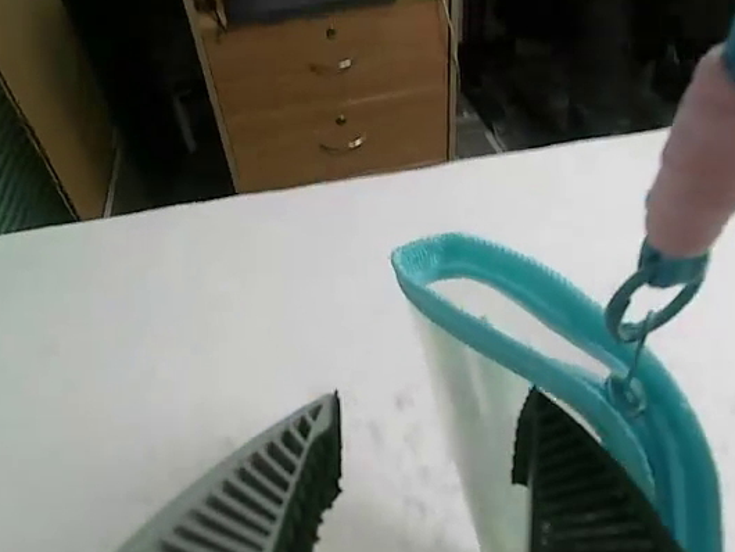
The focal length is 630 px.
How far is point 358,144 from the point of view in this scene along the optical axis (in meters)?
1.453

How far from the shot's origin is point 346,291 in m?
0.456

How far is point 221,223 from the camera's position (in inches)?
19.91

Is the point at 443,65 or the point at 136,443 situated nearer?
the point at 136,443

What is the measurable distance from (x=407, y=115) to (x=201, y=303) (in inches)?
41.83

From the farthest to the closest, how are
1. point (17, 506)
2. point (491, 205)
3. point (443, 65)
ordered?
point (443, 65) > point (491, 205) > point (17, 506)

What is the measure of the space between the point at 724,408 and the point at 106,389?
1.273 ft

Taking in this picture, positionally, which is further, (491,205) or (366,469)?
(491,205)

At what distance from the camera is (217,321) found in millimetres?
443

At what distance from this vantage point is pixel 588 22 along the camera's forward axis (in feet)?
4.958

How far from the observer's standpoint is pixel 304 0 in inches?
47.68

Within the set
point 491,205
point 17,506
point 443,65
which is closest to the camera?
point 17,506

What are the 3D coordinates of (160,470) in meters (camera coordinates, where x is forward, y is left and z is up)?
(0.372, 0.122, -0.115)

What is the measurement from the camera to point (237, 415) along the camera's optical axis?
39.5 cm

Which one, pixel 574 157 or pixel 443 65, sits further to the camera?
pixel 443 65

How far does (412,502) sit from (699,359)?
21.0 cm

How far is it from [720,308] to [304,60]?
3.305 ft

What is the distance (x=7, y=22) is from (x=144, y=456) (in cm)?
98.9

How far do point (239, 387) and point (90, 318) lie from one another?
128 millimetres

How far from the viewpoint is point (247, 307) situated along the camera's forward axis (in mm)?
450

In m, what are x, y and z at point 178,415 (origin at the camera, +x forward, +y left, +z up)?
(0.396, 0.119, -0.088)

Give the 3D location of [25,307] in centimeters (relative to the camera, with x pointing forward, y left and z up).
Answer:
(45.7, 24.8, -2.3)

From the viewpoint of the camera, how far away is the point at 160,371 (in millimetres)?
418
